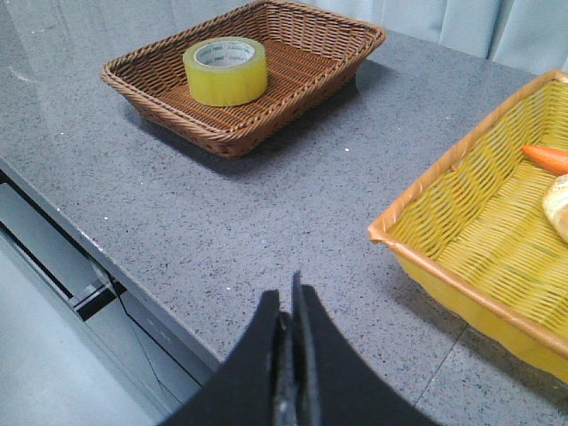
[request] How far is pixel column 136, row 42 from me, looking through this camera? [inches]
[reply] 30.2 inches.
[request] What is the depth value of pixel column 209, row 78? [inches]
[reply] 21.9 inches.
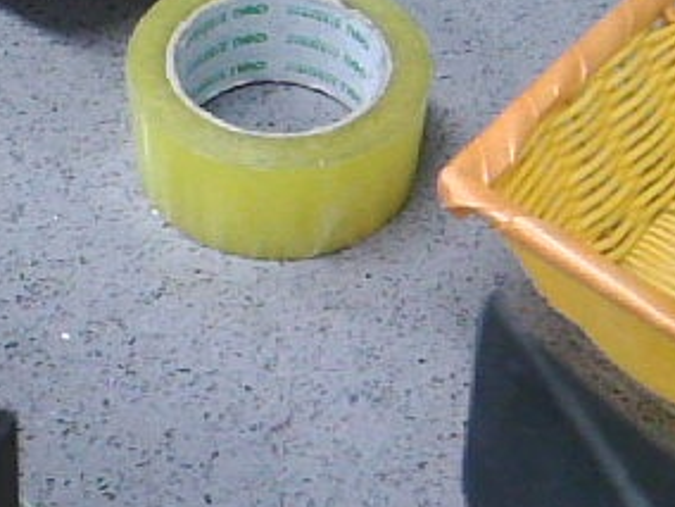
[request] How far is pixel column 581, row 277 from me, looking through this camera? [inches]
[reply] 12.6 inches.
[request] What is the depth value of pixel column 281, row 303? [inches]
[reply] 16.1 inches.
